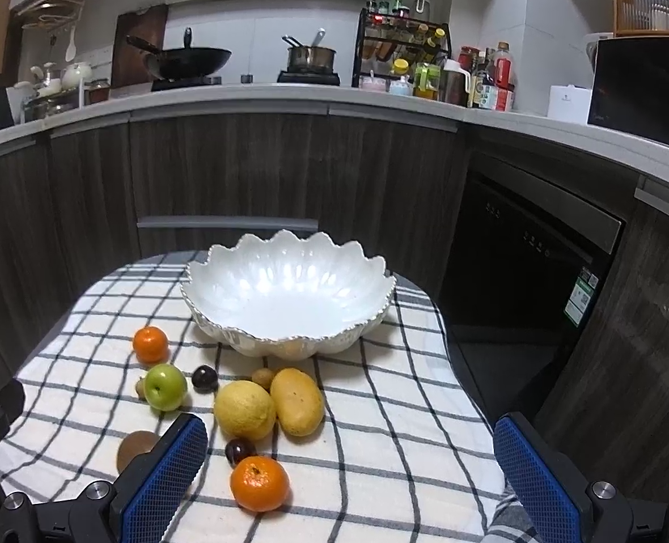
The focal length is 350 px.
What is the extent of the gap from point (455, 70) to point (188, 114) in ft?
2.928

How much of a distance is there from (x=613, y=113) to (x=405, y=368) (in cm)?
70.4

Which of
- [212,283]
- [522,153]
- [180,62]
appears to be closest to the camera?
[212,283]

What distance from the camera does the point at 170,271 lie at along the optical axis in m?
0.591

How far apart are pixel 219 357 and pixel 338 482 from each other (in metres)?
0.216

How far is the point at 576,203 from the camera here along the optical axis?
0.451 metres

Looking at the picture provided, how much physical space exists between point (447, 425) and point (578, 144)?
447 millimetres

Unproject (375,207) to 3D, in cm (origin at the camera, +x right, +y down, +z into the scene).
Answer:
(11.8, -18.9, 100.7)

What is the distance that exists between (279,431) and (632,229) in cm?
49.2

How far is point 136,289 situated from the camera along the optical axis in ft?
1.740

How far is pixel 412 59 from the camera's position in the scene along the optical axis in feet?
3.849

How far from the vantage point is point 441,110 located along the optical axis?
0.855 m

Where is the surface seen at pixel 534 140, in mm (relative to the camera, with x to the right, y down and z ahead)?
(385, -269, 571)

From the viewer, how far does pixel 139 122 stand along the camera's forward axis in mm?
857

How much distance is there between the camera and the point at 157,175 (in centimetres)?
94.0

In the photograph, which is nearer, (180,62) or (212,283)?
(212,283)

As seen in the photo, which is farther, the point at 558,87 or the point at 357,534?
the point at 558,87

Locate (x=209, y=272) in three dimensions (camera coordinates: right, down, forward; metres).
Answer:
(-0.186, -0.001, 0.499)

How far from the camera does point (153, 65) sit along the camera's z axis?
0.947m

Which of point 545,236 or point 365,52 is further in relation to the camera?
point 365,52

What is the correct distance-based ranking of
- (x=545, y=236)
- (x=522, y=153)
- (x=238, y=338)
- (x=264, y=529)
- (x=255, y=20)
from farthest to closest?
(x=255, y=20) > (x=522, y=153) > (x=545, y=236) > (x=238, y=338) > (x=264, y=529)

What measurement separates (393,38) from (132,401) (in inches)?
53.47

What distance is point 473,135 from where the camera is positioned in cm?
87.3
